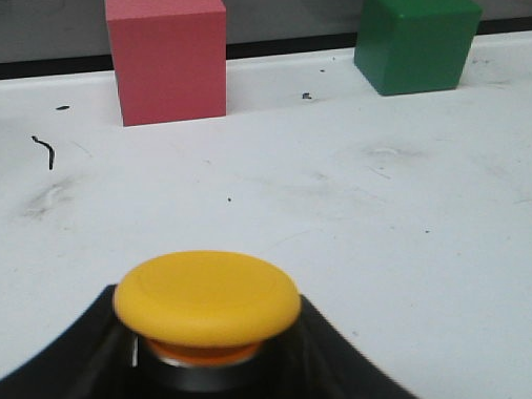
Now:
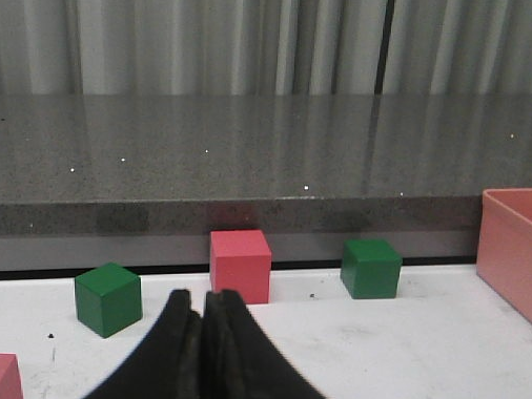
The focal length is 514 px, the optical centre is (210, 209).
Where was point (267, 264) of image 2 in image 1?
[219, 33]
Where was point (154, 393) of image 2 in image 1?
on the gripper
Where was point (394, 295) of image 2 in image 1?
[455, 84]
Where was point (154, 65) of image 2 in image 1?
out of view
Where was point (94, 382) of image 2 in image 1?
out of view
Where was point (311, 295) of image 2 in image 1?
[305, 95]
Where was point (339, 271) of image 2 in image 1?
[351, 52]
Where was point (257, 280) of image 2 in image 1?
[200, 71]
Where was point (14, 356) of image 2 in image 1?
out of view
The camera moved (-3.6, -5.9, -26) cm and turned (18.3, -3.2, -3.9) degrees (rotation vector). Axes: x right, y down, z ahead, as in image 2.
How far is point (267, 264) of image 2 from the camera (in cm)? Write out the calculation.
In image 1: (219, 33)
Lens distortion: small
Without the rotation = (219, 33) rotated by (-18.3, 3.2, 3.9) degrees = (253, 205)
Parallax in y = 205 - 264 = -59 px
Pixels from centre = 205 - 209 = -4 px
Depth = (focal length × move down - pixels from centre × move ahead) / parallax = (514 × (-5.9) - (-4) × (-26)) / (-59) = (-3032.6 - 104) / (-59) = -3136.6 / (-59) = 53.2 cm
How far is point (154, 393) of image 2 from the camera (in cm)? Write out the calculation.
In image 1: it moves with the camera, so can't triangulate
Depth ≈ 7.5 cm
